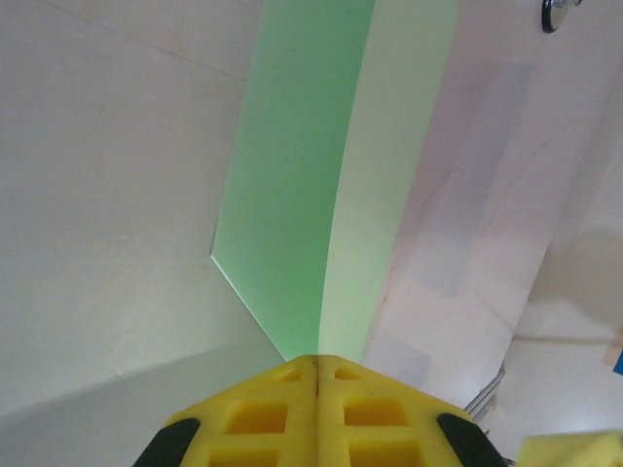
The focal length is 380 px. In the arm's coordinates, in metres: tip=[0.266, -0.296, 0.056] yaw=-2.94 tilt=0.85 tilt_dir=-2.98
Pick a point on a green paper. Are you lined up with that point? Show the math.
Green paper: at (323, 114)
Where the gripper would land if lowered straight down: (223, 311)
Error right in the image: about 0.041 m
Error up in the image: about 0.053 m
Image right, in the arm's axes = (cos(yaw), sin(yaw)) = (cos(-2.94), sin(-2.94)) = (-0.980, -0.200)
Image up, in the arm's axes = (-sin(yaw), cos(yaw)) = (0.200, -0.980)
Move = error right * image right + error up * image up = 0.041 * (-0.980, -0.200) + 0.053 * (0.200, -0.980) = (-0.030, -0.060) m
New position = tip + move = (0.266, -0.296) + (-0.030, -0.060) = (0.236, -0.356) m
Length of the move = sqrt((-0.030)^2 + (-0.060)^2) = 0.067 m
Lined up (within 0.02 m)? 0.067 >= 0.02, so no
